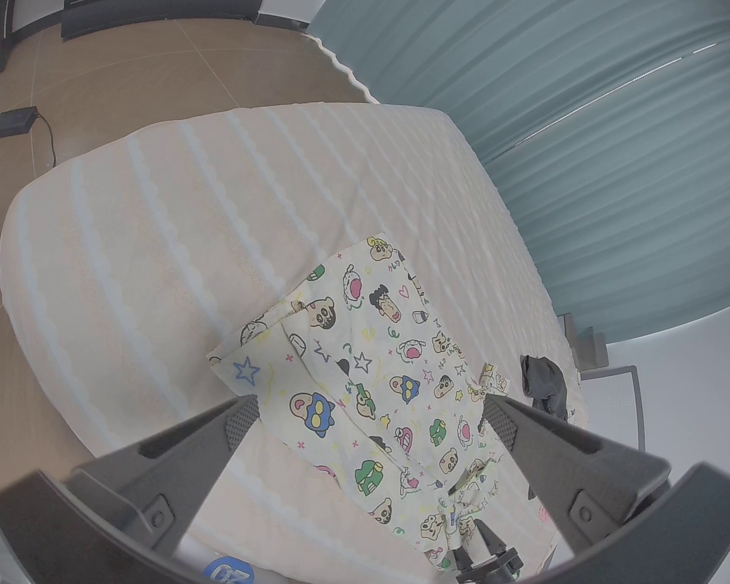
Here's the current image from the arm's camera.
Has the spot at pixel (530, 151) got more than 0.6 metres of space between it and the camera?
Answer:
Yes.
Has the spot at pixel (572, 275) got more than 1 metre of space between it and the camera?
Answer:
Yes.
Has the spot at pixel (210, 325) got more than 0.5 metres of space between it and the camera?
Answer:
No.
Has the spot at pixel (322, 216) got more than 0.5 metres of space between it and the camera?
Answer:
No.
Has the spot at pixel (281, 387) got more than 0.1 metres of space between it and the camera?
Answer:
Yes.
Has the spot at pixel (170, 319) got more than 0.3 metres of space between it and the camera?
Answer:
No.
